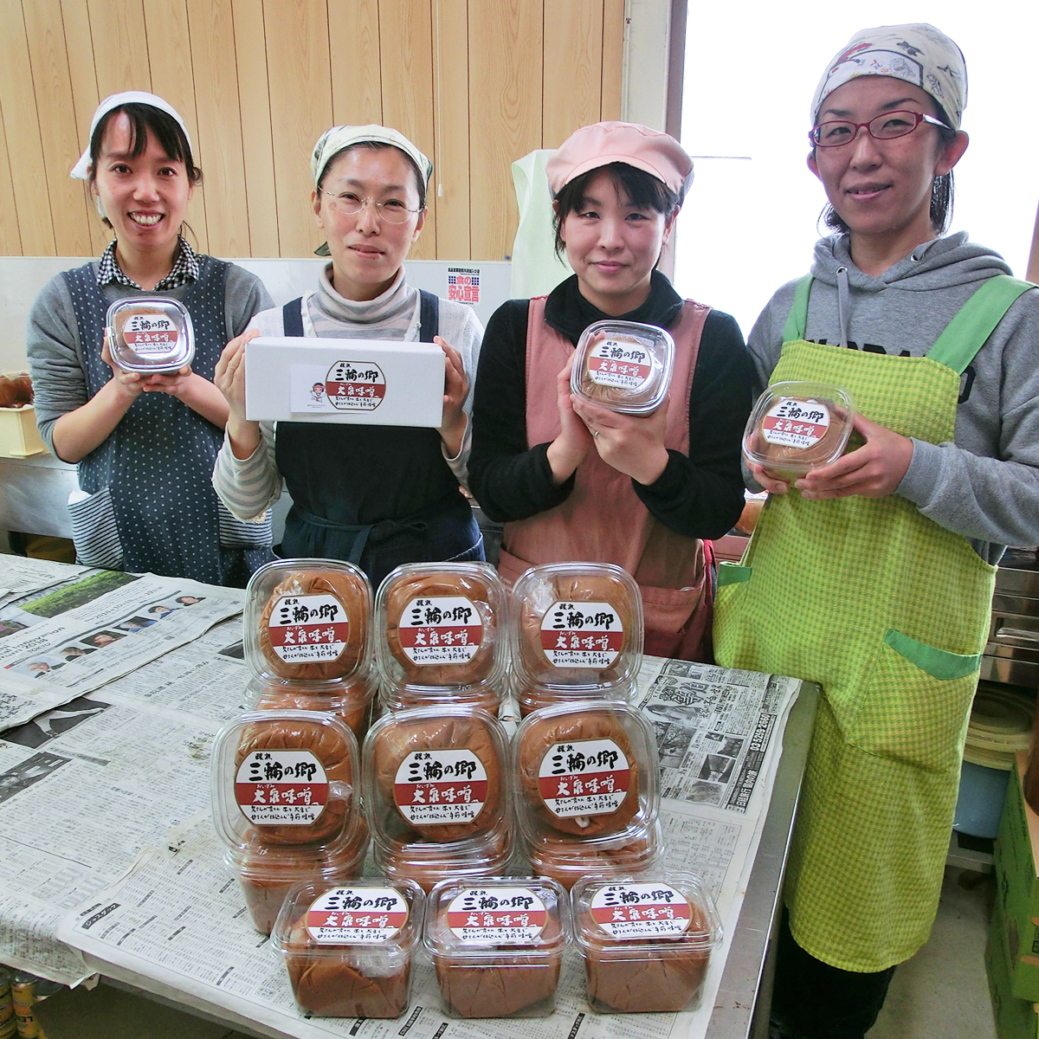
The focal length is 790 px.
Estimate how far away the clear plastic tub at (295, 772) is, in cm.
87.9
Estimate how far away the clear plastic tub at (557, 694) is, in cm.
100.5
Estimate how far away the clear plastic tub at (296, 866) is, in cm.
87.9
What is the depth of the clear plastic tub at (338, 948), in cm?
77.9
